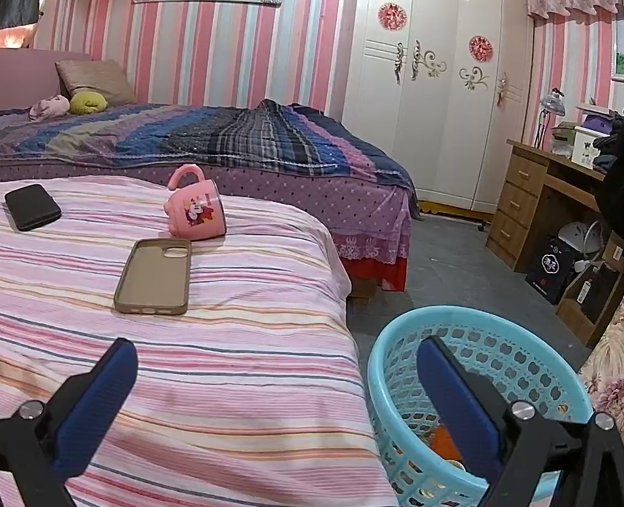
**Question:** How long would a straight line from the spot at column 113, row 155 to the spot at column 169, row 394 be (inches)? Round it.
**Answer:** 38 inches

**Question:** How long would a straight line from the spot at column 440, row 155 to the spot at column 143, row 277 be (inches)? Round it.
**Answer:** 99 inches

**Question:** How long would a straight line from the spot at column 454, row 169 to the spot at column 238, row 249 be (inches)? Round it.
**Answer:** 97 inches

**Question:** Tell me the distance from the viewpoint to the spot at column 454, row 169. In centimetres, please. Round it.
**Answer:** 246 centimetres

